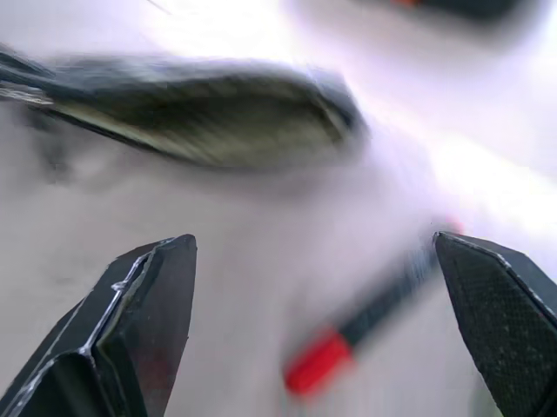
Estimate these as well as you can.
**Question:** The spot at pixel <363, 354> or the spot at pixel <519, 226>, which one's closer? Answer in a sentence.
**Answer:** The spot at pixel <363, 354> is in front.

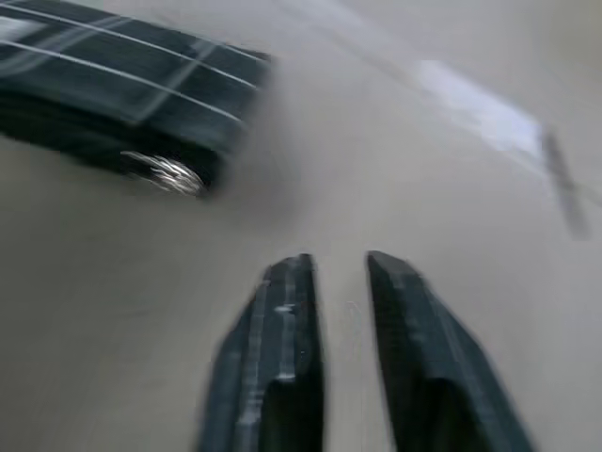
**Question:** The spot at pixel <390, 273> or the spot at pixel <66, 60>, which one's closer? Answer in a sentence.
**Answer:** The spot at pixel <390, 273> is in front.

